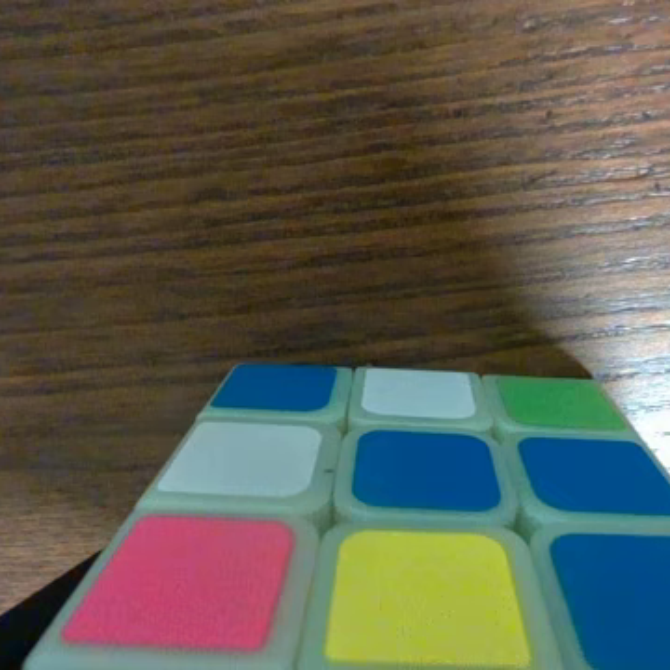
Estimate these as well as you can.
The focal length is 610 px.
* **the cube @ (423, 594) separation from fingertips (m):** 0.047
